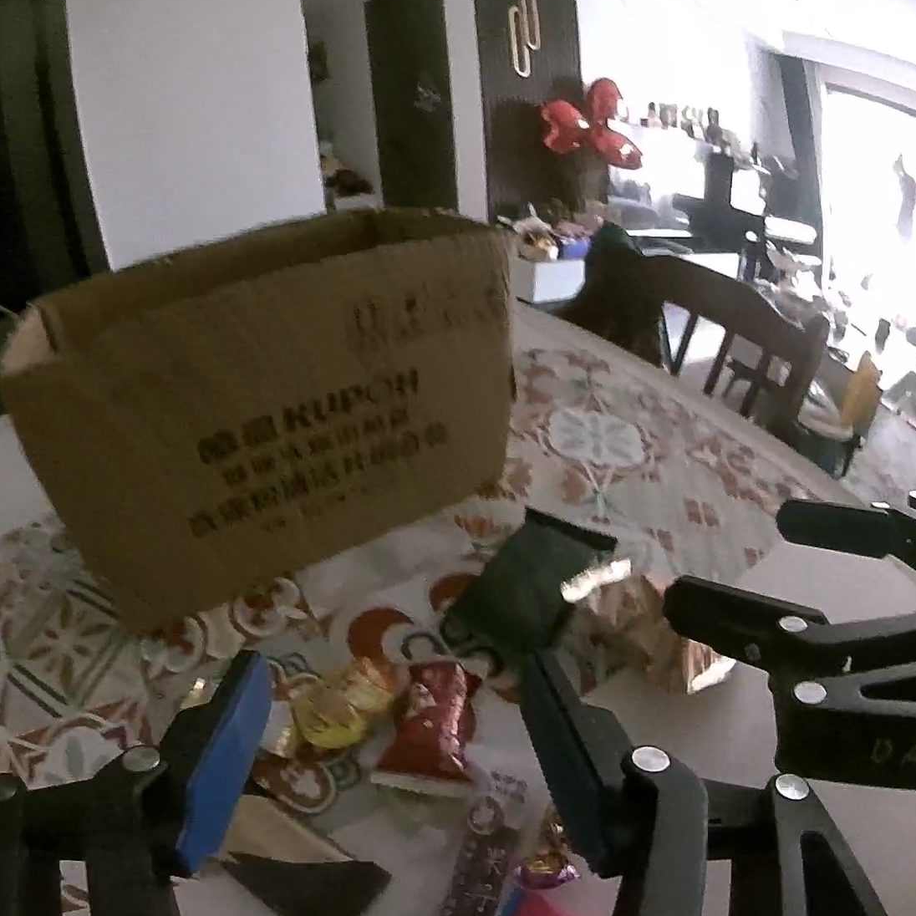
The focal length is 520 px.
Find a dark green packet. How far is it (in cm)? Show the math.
Position in the image: (514, 603)
Edge pixels: (489, 561), (570, 614)
Apparent span = √((570 − 489)² + (614 − 561)²) = 97 px
Physical span ≈ 4.6 cm
Depth = focal length × physical span ÷ apparent span = 520 × 4.6 ÷ 97 = 24.7 cm
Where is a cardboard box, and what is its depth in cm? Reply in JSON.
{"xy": [226, 414], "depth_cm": 18.9}
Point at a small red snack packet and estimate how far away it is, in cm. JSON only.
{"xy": [425, 758], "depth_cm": 16.4}
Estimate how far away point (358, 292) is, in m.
0.186
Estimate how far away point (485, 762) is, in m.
0.170
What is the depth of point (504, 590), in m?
0.232
